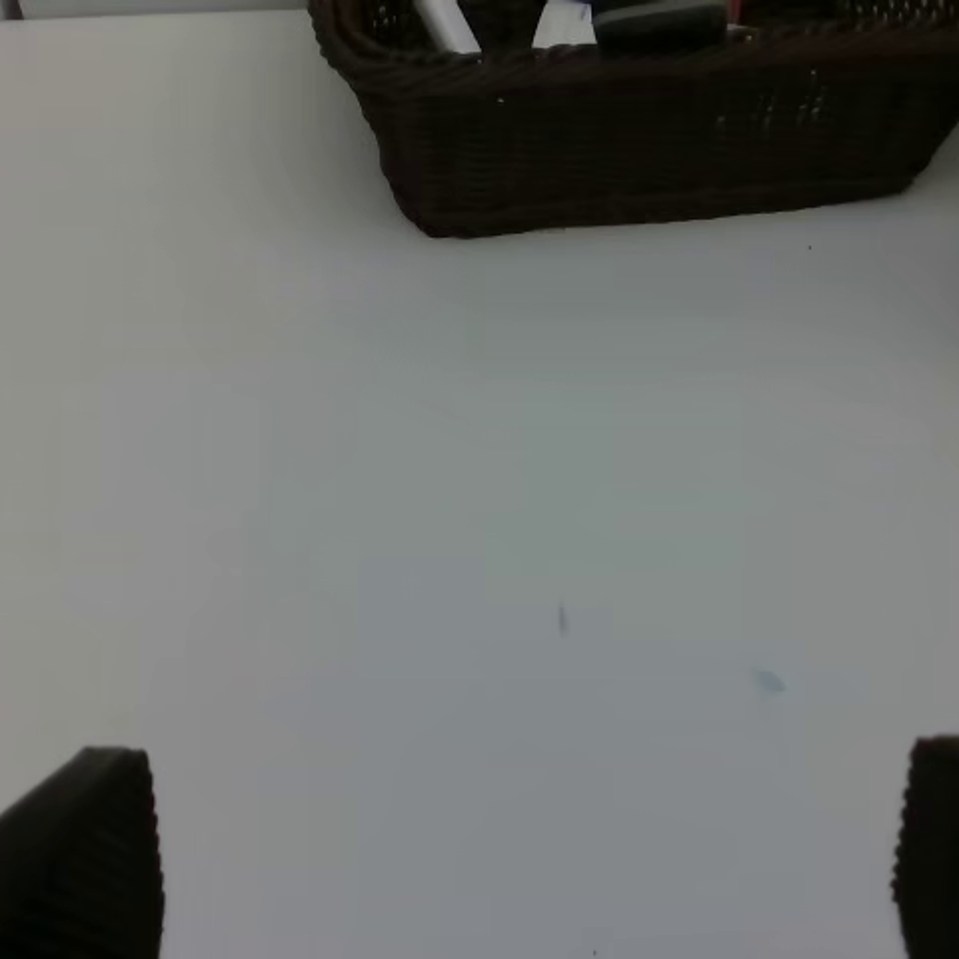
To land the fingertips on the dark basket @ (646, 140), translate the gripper 0.05 m right, 0.02 m up and 0.33 m forward.
